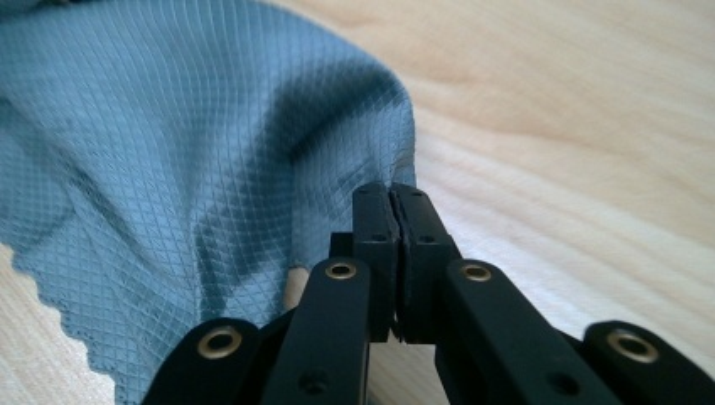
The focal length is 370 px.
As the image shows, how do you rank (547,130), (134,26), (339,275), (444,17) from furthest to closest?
(444,17) > (547,130) > (134,26) > (339,275)

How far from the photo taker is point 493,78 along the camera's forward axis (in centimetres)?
14.9

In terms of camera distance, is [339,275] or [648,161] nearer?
[339,275]

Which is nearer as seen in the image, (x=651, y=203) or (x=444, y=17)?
(x=651, y=203)

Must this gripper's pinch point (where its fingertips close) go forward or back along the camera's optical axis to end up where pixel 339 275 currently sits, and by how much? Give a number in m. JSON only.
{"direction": "back", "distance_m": 0.043}

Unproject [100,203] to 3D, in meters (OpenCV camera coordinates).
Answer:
(-0.071, 0.000, 0.101)

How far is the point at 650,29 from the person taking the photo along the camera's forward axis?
0.17 metres

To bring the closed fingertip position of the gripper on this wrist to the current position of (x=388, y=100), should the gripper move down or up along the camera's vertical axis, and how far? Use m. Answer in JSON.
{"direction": "up", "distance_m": 0.038}

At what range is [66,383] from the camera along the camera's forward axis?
0.10m

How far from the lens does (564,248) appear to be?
0.389ft

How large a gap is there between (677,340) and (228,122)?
0.14 m

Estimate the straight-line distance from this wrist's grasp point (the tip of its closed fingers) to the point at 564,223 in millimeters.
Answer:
62

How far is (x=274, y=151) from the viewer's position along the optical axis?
0.10 metres

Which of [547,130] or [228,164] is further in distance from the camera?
[547,130]

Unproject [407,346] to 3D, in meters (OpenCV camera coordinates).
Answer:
(0.014, 0.041, 0.105)

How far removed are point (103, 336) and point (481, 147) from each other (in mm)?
129

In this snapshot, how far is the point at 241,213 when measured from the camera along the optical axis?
0.314 feet

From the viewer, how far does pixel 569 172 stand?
13.1 cm

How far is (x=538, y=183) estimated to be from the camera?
0.423 ft

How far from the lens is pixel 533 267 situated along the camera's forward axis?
0.379 feet

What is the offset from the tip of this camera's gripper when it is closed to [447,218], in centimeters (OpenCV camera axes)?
(2.1, -0.1, 1.0)

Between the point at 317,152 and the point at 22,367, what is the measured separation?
0.10 metres

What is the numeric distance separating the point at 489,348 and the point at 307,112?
0.246 ft

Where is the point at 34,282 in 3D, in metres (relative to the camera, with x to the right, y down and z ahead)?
(-0.088, 0.022, 0.100)

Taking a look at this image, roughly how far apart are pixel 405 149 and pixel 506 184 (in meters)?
0.04

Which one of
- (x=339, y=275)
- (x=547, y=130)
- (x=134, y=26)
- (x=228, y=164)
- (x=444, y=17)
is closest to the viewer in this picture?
(x=339, y=275)
